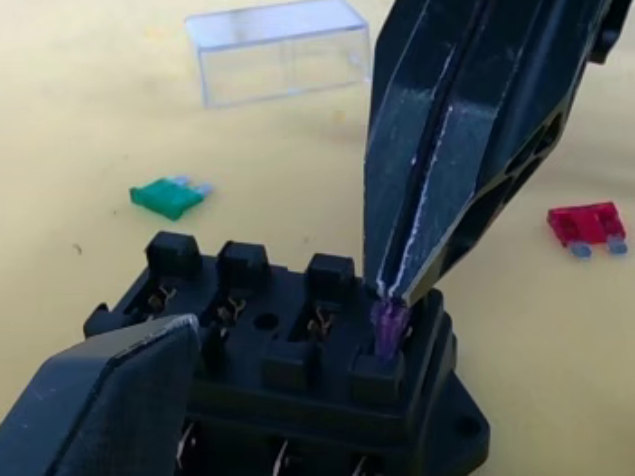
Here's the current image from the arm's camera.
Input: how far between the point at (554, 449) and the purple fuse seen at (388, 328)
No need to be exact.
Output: Looks like 5 cm.
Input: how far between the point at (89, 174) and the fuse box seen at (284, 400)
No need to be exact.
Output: Looks like 16 cm.
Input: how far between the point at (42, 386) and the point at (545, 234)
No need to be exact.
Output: Looks like 16 cm.
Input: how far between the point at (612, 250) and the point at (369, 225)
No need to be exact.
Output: Looks like 11 cm.
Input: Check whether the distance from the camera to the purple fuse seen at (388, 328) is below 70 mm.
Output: No
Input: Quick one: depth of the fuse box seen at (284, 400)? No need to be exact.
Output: Maybe 12 cm.
